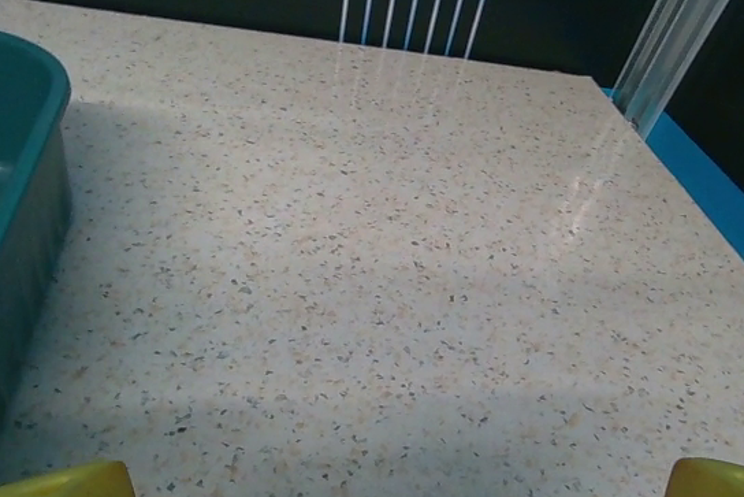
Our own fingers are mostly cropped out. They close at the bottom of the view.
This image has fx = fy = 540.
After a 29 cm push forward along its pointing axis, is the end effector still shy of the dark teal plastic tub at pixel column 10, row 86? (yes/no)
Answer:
No.
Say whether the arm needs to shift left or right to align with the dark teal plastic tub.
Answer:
Left.
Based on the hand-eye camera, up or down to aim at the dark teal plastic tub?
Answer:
Up.
